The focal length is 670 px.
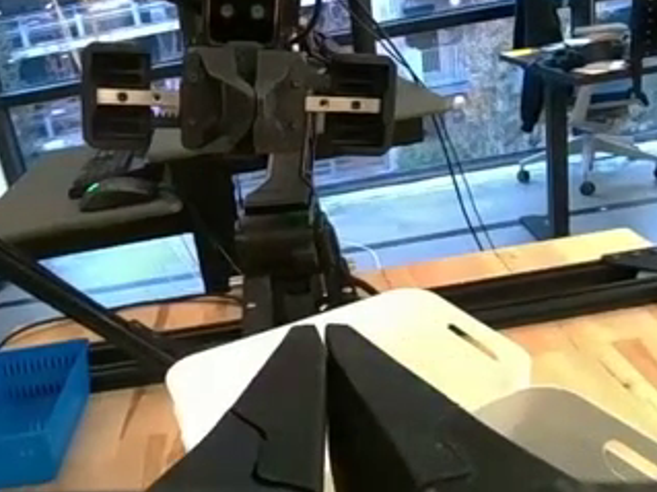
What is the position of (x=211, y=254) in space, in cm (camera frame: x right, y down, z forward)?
(-17.9, 1.2, 99.8)

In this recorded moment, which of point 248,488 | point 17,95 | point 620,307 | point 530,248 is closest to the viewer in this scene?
point 248,488

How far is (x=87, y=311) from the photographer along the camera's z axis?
0.620 meters

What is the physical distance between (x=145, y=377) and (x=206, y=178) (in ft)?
1.354

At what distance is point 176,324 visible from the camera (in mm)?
749

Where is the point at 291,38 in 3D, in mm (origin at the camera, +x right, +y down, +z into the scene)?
(-25, -136, 435)

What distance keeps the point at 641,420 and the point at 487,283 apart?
0.236 m

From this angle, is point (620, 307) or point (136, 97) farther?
point (620, 307)

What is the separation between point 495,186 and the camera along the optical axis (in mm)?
3452

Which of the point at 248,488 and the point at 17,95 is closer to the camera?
the point at 248,488

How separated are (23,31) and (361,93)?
3.432 meters

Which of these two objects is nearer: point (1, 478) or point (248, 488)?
point (248, 488)

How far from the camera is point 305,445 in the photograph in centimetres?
6.7

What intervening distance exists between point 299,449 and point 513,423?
0.318 m

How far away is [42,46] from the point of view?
3.329 meters

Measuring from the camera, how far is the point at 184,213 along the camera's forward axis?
99.4cm

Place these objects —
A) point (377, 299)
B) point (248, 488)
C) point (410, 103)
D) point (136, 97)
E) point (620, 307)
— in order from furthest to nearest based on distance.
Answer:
point (410, 103)
point (620, 307)
point (377, 299)
point (136, 97)
point (248, 488)

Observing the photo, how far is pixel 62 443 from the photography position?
542 mm

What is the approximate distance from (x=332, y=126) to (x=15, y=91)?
3.484 metres

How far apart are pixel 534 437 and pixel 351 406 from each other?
305 mm

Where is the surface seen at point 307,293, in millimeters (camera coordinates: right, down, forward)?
(-21, 44, 626)

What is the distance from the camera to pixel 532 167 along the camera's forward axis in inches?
139.22

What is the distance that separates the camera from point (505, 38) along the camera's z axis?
11.292ft
